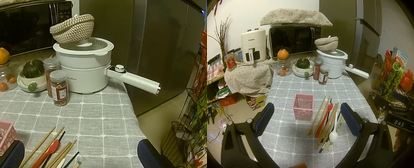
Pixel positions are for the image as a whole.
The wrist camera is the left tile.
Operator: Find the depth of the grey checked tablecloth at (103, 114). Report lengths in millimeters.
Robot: Approx. 469 millimeters.
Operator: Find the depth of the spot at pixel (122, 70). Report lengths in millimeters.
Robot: Approx. 510 millimeters.
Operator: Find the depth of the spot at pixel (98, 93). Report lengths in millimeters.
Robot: Approx. 568 millimeters.
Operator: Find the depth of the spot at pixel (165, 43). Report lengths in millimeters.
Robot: Approx. 693 millimeters.
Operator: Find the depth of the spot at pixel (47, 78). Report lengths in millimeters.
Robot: Approx. 477 millimeters.
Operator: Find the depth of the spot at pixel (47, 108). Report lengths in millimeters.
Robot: Approx. 468 millimeters.
